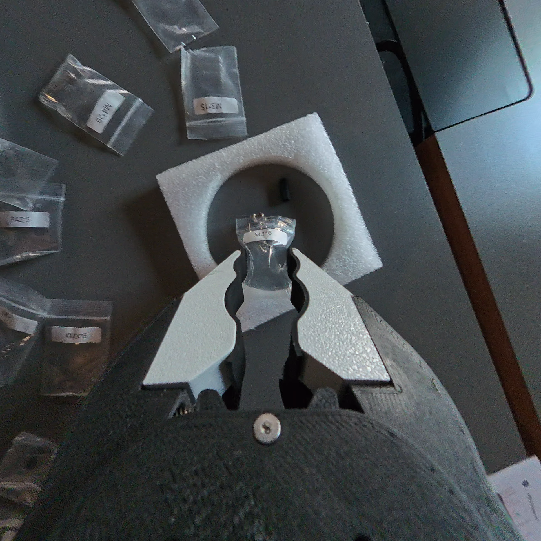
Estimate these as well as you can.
How far from the camera would you say the spot at (531, 270) is?
184 millimetres.
How far from the camera would you say the spot at (50, 339) is?
149 millimetres.
How far from the camera would you say the spot at (130, 480) is?
43 millimetres.
How far from the camera would you say the spot at (28, 210) is?
149 millimetres.
